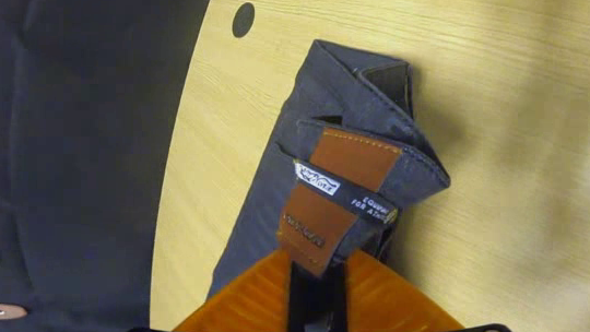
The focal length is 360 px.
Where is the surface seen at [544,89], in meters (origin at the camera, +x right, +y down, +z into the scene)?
(0.166, -0.050, 0.185)

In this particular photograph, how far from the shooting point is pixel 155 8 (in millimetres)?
459

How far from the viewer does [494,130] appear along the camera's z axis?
0.217 metres

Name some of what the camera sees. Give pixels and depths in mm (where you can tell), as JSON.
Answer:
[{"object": "waist", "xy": [363, 164]}, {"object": "wooden bench", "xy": [539, 60], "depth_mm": 186}]

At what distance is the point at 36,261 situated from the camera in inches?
21.99

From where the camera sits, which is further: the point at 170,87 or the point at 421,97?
the point at 170,87

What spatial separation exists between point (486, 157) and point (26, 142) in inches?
23.47

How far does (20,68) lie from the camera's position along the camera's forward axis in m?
0.368

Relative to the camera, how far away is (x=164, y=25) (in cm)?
48.9

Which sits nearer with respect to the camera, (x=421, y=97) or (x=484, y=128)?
(x=484, y=128)

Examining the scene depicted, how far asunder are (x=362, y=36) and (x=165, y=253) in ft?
2.068

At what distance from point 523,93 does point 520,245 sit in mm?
120

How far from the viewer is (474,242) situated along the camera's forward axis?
23.1 cm

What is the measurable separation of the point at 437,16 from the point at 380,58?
0.064m

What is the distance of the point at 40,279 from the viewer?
58.7 cm

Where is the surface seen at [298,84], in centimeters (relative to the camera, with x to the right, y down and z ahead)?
(0.4, -9.6, 35.9)

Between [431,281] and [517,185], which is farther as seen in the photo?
[431,281]

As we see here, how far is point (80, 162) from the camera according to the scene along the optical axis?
1.716ft
